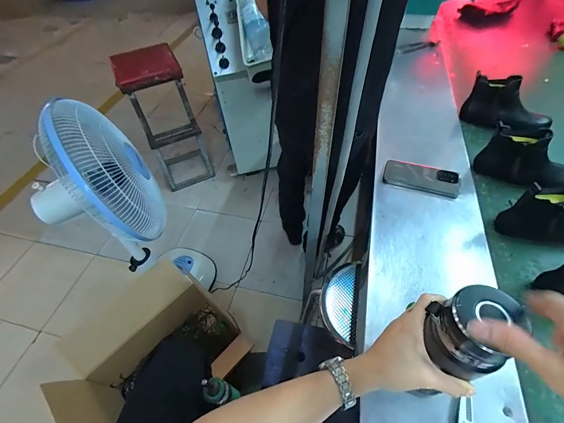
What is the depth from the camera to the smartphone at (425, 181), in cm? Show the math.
Edges: (384, 169), (460, 186)
True size parallel to the image plane: about 19.0 cm
Apparent size = sqrt((460 - 384)^2 + (186 - 169)^2) = 78 px
Focal length: about 280 px
Depth = focal length * true size / apparent size = 280 * 19.0 / 78 = 68.2 cm
